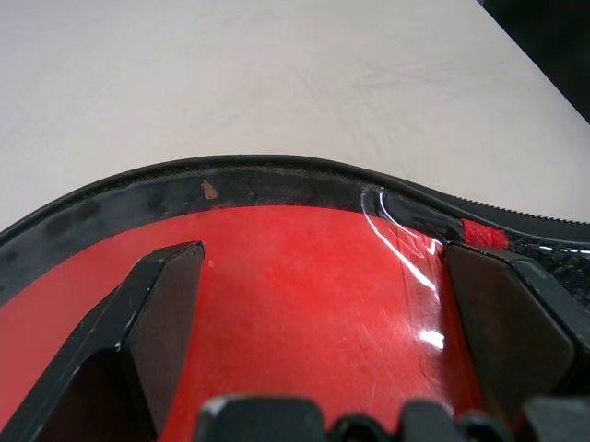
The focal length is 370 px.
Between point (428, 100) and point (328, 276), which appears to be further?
point (428, 100)

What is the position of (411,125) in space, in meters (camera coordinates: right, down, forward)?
(0.062, -0.052, 0.193)

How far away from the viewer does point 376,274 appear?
0.345 ft

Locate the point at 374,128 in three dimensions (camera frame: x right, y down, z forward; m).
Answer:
(0.043, -0.051, 0.195)

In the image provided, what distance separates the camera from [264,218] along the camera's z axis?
0.388ft

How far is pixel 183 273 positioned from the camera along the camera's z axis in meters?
0.10

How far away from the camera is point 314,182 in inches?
4.79

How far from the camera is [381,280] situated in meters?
0.10

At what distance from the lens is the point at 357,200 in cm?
11.7

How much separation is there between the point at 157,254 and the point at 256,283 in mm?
31

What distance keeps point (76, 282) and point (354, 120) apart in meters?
0.15

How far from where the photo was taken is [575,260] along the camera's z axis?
0.09 m

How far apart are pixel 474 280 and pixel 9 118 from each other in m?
0.27

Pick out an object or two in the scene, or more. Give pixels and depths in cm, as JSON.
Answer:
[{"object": "table tennis paddle", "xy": [304, 314], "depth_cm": 10.2}]

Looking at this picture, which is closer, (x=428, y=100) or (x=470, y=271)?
(x=470, y=271)

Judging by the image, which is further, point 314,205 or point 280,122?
point 280,122

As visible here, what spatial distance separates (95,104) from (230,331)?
19.5 centimetres

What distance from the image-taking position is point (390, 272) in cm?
10.5
